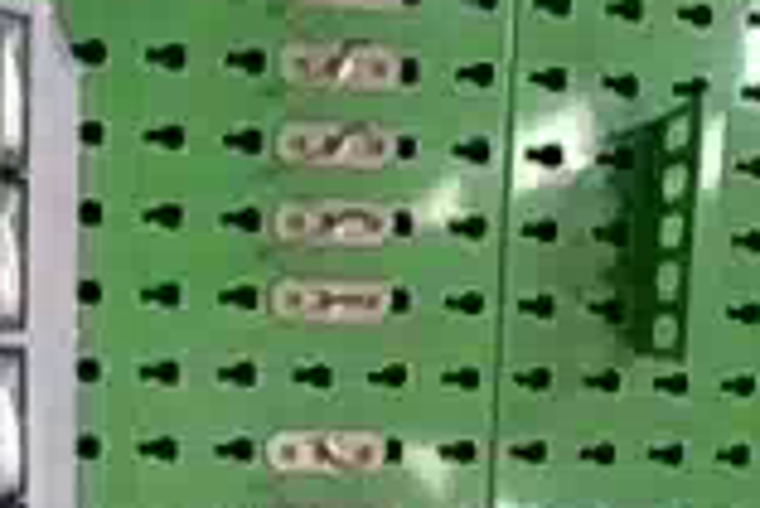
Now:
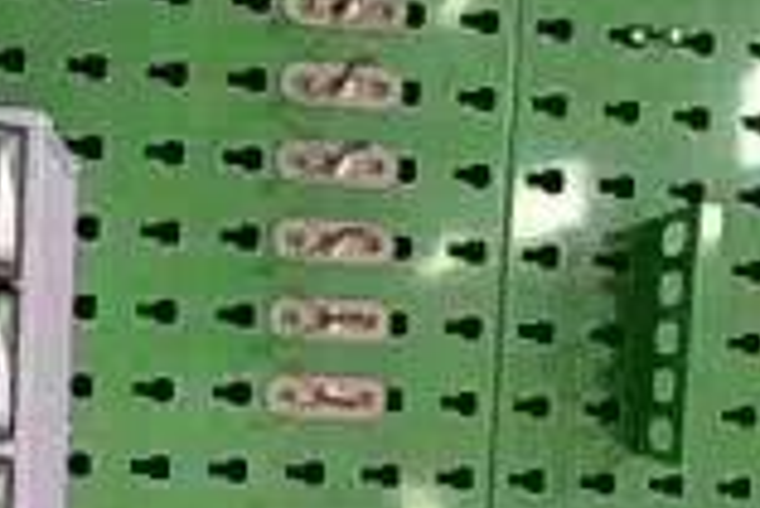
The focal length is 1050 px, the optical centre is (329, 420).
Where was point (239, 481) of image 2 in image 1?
[248, 385]
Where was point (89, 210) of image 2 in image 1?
[92, 115]
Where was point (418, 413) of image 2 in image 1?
[424, 314]
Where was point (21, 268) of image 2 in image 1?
[28, 159]
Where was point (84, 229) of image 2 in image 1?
[88, 134]
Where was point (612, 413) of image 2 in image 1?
[616, 312]
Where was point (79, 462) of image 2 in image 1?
[89, 368]
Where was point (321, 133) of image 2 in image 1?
[323, 33]
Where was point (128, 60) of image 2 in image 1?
out of view
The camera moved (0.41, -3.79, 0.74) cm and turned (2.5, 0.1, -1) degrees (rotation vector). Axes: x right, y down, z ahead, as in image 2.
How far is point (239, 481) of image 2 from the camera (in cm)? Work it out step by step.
In image 1: (248, 385)
Lens distortion: small
Corrected for the turn = (248, 385) rotated by (-2.5, -0.1, 1) degrees = (246, 429)
Parallax in y = 429 − 481 = -52 px
Pixels from centre = 429 − 420 = 9 px
Depth = (focal length × move down − pixels from centre × move ahead) ÷ parallax = (1050 × (-3.79) − 9 × 0.74) ÷ (-52) = (-3979.5 − 6.66) ÷ (-52) = -3986.16 ÷ (-52) = 76.7 cm
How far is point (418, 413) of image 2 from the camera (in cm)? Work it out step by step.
In image 1: (424, 314)
Lens distortion: small
Corrected for the turn = (424, 314) rotated by (-2.5, -0.1, 1) degrees = (423, 362)
Parallax in y = 362 − 413 = -51 px
Pixels from centre = 362 − 420 = -58 px
Depth = (focal length × move down − pixels from centre × move ahead) ÷ parallax = (1050 × (-3.79) − (-58) × 0.74) ÷ (-51) = (-3979.5 − (-42.92)) ÷ (-51) = -3936.58 ÷ (-51) = 77.2 cm
